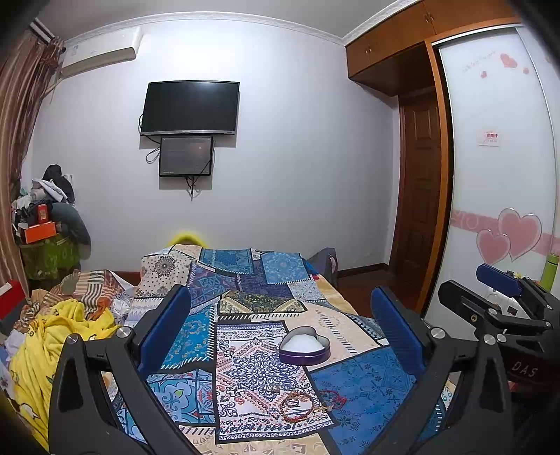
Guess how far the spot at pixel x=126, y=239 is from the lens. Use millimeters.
Maybe 1389 mm.

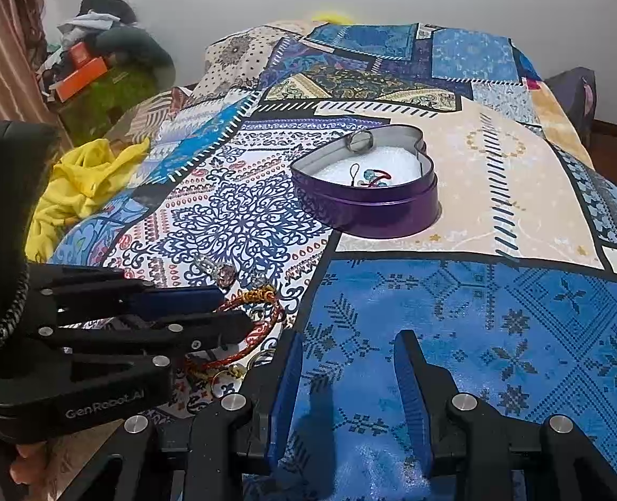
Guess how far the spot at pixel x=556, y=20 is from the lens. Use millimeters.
Maybe 853 mm.

